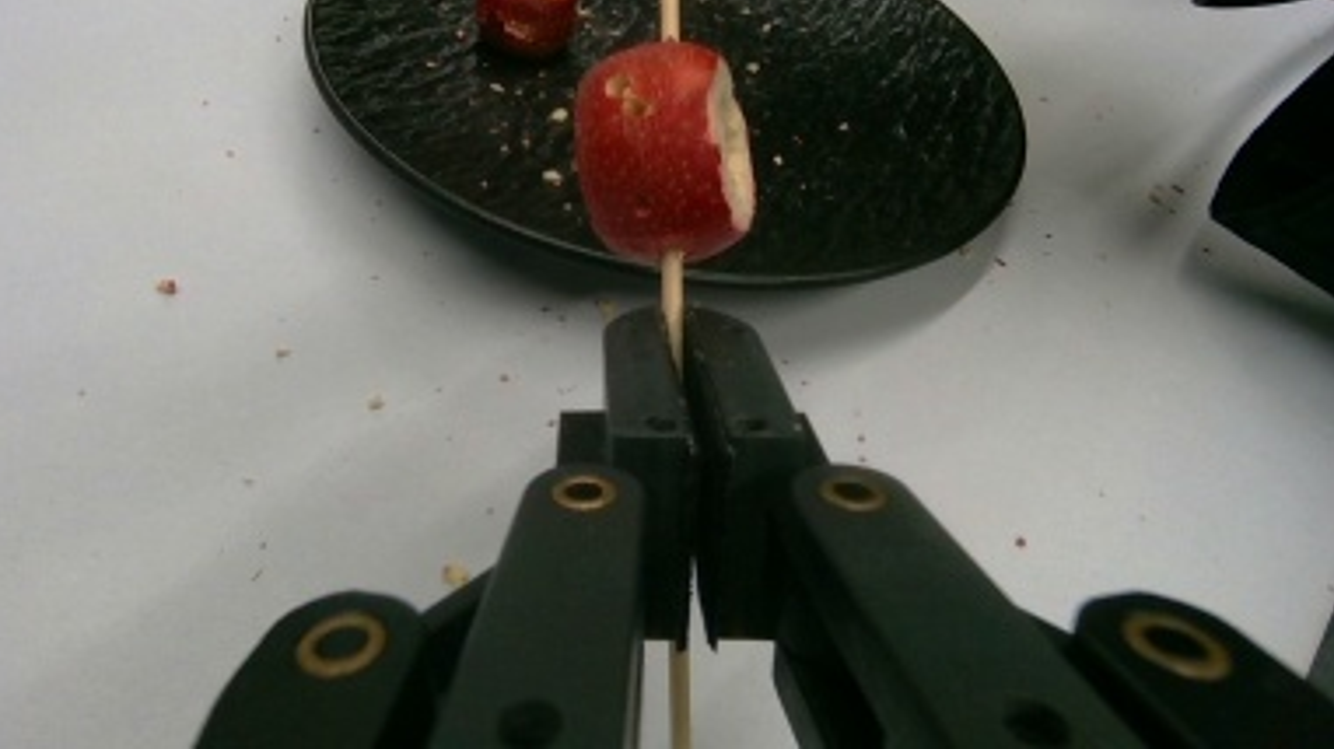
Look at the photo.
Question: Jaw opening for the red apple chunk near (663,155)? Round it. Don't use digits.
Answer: Two centimetres

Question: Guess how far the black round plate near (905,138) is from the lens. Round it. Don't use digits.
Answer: Twenty-two centimetres

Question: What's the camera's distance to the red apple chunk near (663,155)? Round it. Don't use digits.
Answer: Nine centimetres

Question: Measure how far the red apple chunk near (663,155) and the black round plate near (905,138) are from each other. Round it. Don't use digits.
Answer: Sixteen centimetres

